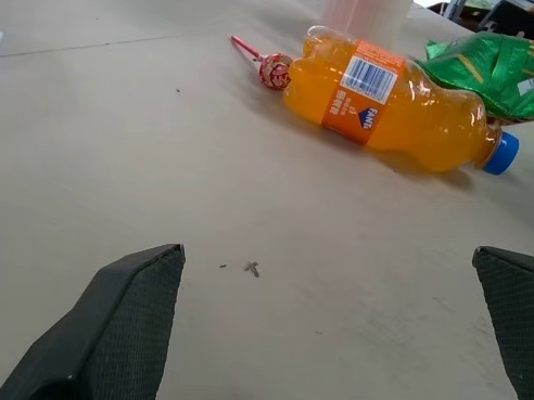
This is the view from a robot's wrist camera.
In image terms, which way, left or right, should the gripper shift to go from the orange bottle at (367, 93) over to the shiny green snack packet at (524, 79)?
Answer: right
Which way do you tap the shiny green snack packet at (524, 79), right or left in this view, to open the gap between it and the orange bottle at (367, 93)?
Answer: right
